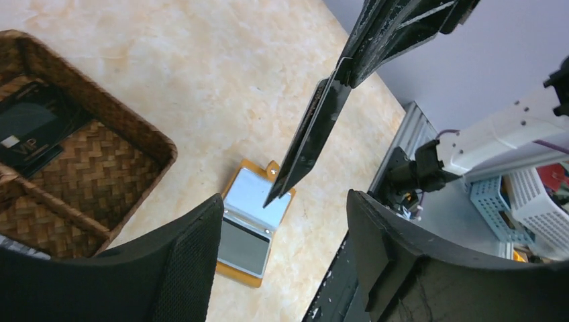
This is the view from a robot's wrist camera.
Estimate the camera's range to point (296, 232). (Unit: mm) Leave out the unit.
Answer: 476
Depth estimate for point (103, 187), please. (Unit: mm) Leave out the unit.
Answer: 336
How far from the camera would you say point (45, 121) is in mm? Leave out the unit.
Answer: 313
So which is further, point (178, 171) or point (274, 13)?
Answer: point (274, 13)
